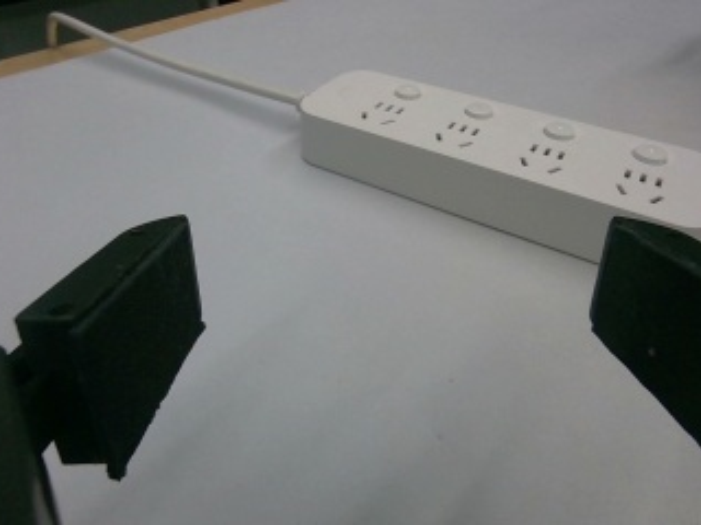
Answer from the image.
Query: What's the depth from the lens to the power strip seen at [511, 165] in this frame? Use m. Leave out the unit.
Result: 0.213
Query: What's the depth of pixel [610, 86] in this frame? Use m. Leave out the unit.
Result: 0.347
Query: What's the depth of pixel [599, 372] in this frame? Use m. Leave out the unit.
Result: 0.167
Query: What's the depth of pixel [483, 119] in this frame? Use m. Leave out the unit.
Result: 0.245
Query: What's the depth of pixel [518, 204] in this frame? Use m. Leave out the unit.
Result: 0.213
